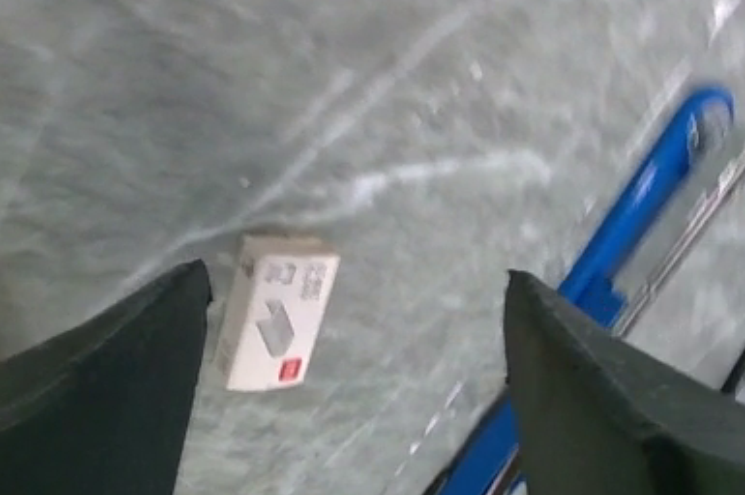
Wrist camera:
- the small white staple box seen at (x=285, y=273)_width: 3 centimeters
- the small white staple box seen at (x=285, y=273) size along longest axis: 6 centimeters
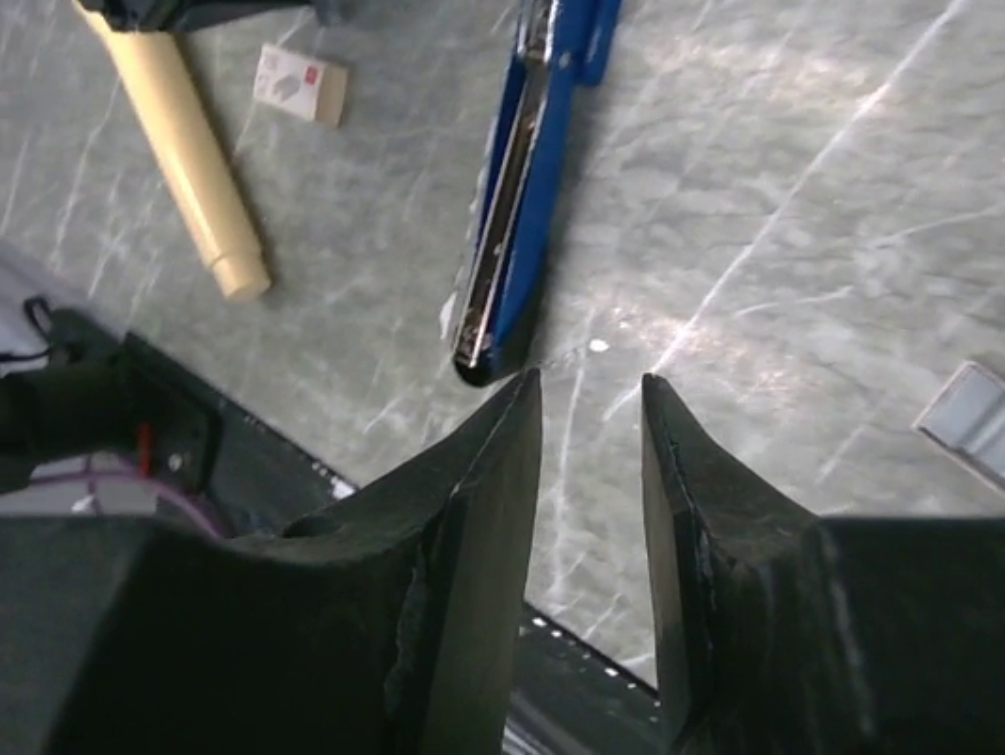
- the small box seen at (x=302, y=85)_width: 3 centimeters
